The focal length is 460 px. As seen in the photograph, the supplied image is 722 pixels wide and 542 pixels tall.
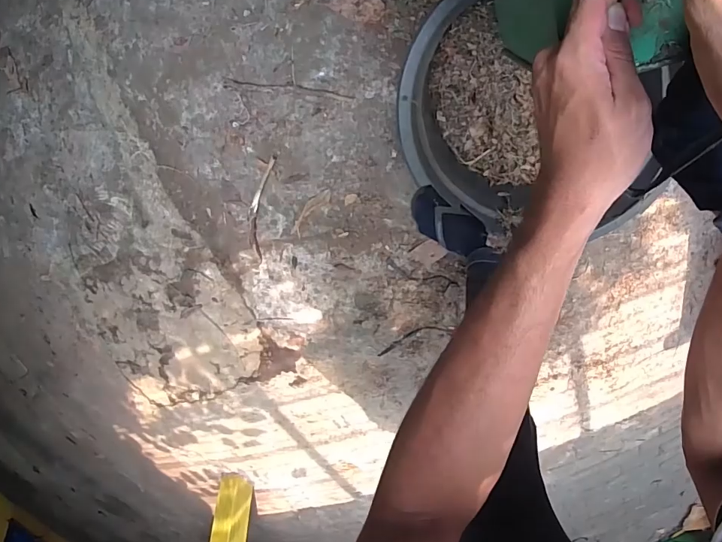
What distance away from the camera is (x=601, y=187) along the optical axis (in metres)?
0.231

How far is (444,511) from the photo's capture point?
0.951 ft

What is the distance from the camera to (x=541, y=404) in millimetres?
1471

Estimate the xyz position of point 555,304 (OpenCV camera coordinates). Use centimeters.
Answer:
(11.9, 2.2, 26.6)

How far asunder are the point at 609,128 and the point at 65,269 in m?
1.465

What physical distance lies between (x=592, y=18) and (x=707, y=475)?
12.86 inches

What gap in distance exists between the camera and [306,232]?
1.105 m

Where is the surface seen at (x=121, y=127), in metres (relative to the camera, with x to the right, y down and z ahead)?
(-0.600, -0.321, 0.974)

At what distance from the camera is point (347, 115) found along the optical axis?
3.073 ft

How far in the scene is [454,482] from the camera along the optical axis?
0.286m

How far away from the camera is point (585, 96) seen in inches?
8.29

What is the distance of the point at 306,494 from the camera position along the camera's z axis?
186.4 cm

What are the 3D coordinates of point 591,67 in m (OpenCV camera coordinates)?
(0.118, -0.108, 0.205)

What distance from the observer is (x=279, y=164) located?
1009 mm
